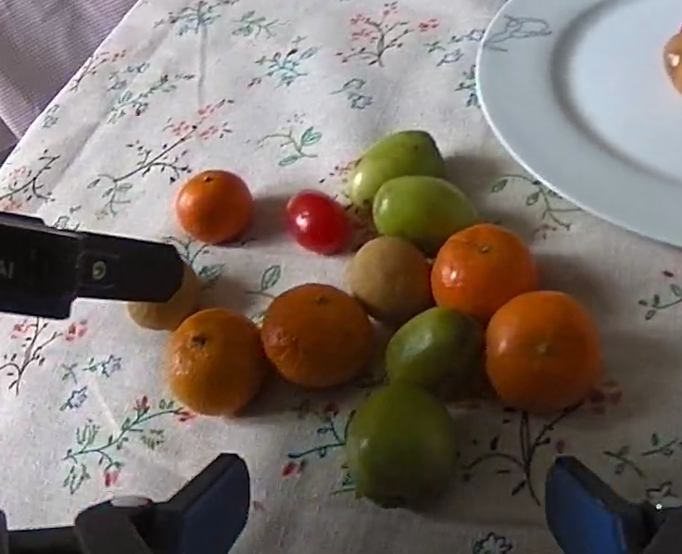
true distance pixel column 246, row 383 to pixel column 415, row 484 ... 0.065 m.
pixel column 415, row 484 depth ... 0.169 m.
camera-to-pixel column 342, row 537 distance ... 0.181 m.
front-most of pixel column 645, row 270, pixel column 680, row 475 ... Pixel column 680, row 475.
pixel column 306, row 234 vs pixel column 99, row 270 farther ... Pixel column 306, row 234.
